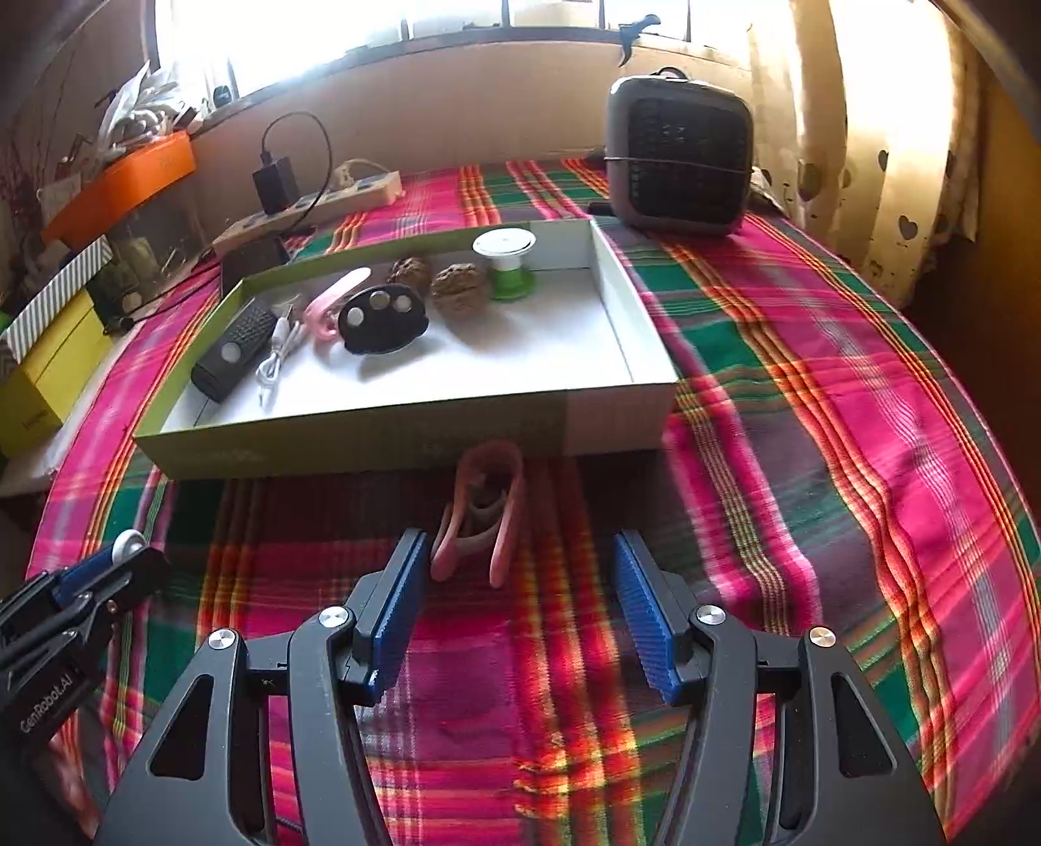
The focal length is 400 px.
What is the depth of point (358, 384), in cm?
18.2
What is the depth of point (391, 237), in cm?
30.1
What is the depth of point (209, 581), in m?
0.121
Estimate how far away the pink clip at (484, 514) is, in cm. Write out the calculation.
Real span ~ 2.3 cm
Edge pixels: (450, 504), (518, 524)
Span in pixels = sqrt((518 - 450)**2 + (524 - 504)**2) = 71 px
Distance from the camera = focal length * real span / span in pixels = 400 * 2.3 / 71 = 13.0 cm
